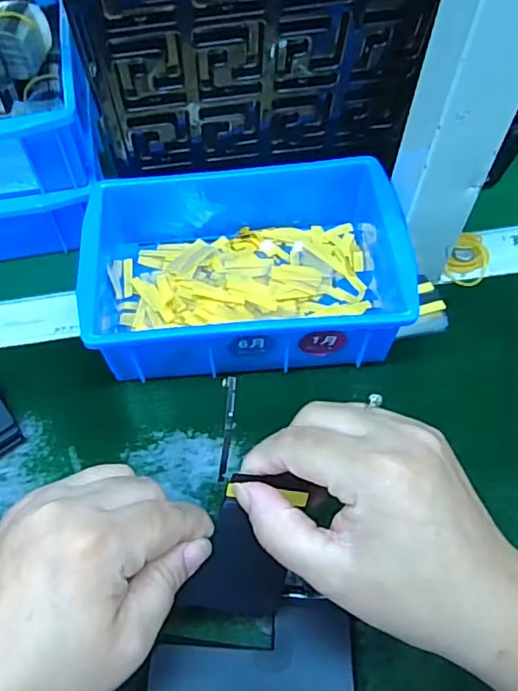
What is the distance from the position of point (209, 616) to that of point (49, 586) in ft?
0.426

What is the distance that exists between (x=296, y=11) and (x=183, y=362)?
0.678 ft

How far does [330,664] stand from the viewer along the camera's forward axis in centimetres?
26.5

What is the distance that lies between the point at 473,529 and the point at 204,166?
0.296m

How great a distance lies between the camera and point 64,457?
34.4cm

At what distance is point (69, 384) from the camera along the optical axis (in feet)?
1.227

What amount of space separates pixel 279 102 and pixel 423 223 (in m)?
0.118

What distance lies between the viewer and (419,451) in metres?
0.209

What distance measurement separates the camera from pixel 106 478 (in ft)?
0.760

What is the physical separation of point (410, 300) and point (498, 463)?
113 mm

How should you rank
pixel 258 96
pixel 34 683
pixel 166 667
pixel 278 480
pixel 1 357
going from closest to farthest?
1. pixel 34 683
2. pixel 278 480
3. pixel 166 667
4. pixel 258 96
5. pixel 1 357

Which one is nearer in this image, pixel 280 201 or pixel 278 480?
pixel 278 480

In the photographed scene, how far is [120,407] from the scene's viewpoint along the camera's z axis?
36.5 centimetres

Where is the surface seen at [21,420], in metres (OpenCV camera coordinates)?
(-0.156, 0.049, 0.354)

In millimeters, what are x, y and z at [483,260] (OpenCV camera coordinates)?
(161, -62, 425)

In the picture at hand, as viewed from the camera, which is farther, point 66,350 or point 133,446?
point 66,350

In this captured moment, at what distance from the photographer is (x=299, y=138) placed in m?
0.390

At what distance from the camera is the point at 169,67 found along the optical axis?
1.050 feet

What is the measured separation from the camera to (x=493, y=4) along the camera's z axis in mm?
252

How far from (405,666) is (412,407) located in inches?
5.86

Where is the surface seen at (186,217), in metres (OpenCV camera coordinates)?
(-0.057, -0.098, 0.426)

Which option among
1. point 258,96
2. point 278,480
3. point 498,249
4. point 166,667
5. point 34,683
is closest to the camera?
point 34,683

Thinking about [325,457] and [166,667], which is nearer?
[325,457]
